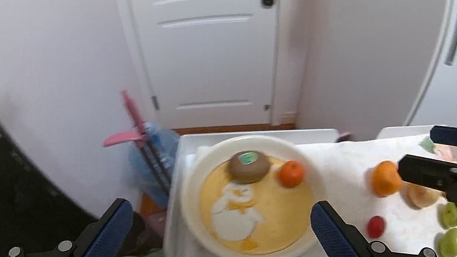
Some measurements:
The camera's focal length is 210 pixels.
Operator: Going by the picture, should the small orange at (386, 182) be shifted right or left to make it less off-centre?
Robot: left
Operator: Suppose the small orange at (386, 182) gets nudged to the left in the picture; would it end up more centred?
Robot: yes
